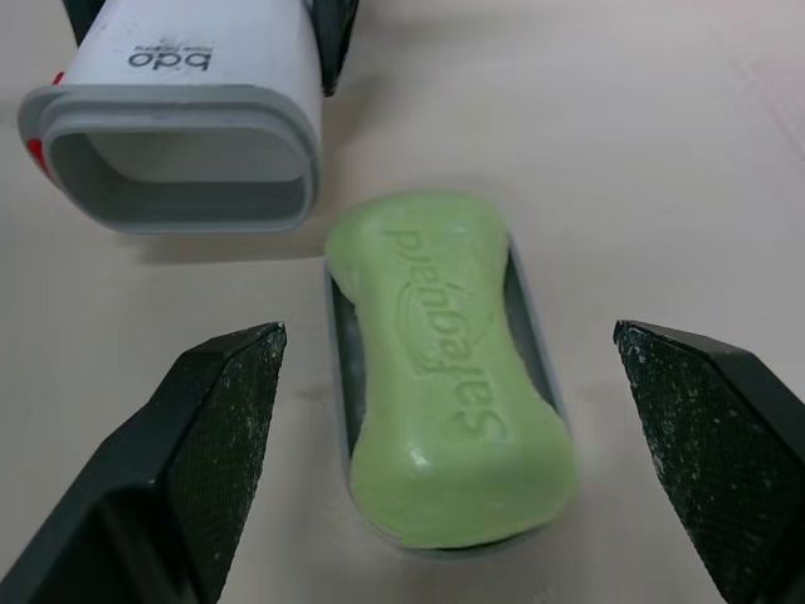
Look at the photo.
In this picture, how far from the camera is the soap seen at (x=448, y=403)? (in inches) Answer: About 3.9 in.
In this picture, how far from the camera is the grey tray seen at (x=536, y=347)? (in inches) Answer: About 5.3 in.
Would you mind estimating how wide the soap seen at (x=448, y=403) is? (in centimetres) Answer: I'd say 5.3 cm.
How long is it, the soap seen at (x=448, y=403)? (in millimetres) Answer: My estimate is 86 mm.
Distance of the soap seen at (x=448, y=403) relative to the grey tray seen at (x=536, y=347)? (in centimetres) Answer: 4.4 cm or so.
